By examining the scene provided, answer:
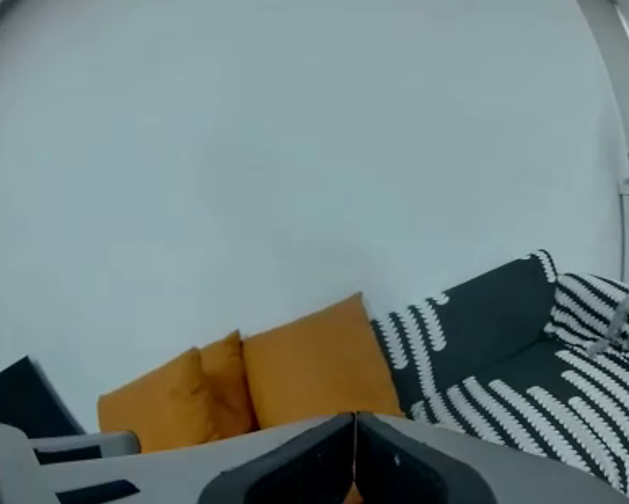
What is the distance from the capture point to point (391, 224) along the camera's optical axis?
0.72m

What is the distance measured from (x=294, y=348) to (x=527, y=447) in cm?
63.7

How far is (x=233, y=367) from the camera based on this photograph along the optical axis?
2.052 ft

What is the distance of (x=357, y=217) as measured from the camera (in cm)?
71.7

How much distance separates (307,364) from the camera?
573 millimetres

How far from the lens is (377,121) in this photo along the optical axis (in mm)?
698

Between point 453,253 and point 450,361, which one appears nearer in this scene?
point 450,361

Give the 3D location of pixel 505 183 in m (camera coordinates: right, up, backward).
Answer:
(0.658, 0.268, -0.722)

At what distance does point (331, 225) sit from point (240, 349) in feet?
1.45

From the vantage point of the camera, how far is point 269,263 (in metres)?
0.72

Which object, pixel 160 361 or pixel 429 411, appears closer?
pixel 429 411

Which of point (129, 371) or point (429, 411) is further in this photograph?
point (129, 371)

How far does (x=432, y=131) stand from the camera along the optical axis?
0.70m

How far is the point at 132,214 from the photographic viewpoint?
2.269 feet

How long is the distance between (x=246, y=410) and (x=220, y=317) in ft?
0.93

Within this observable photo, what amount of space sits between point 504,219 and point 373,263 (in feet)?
1.68

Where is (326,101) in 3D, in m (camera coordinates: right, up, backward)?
(0.025, 0.438, -0.690)

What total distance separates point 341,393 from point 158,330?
606 millimetres

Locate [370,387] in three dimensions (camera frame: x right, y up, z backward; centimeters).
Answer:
(12.7, -31.6, -51.4)

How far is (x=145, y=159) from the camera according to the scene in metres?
0.68

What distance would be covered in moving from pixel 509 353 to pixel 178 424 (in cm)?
98.5
